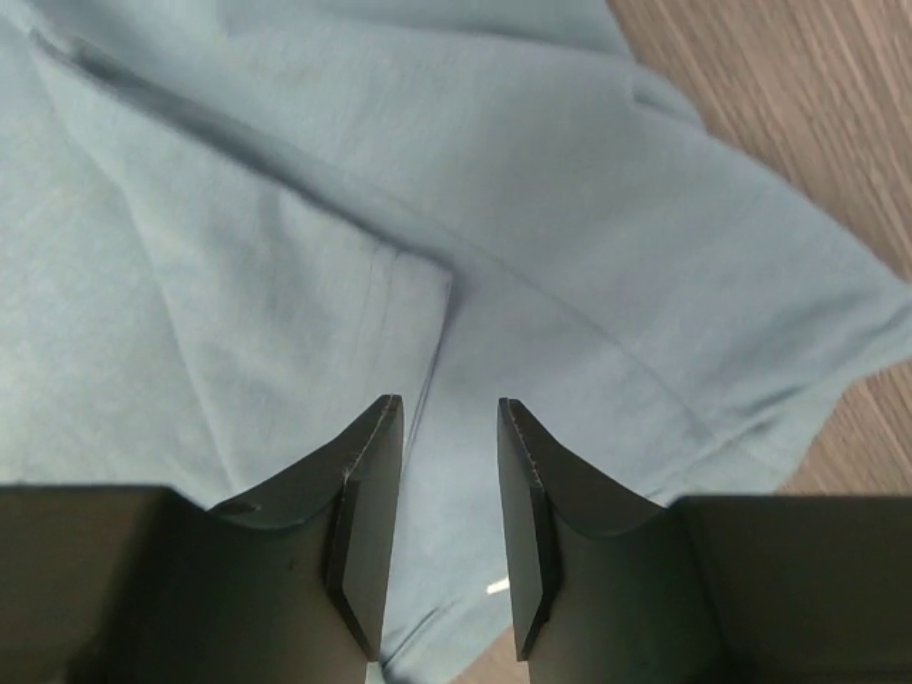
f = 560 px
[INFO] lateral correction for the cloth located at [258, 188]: Left
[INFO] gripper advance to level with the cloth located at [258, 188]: 5.6 cm
